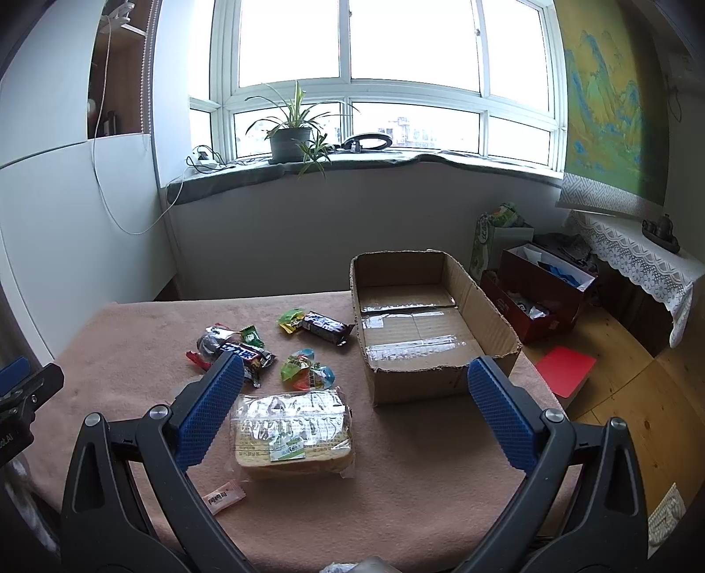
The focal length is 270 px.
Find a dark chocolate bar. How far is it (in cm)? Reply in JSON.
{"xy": [319, 325], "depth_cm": 36.4}
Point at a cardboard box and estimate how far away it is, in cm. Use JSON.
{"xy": [517, 273], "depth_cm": 73.3}
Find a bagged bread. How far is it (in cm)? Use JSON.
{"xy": [292, 432], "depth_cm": 20.3}
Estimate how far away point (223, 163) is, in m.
1.195
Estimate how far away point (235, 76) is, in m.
1.122
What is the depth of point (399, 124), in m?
1.415
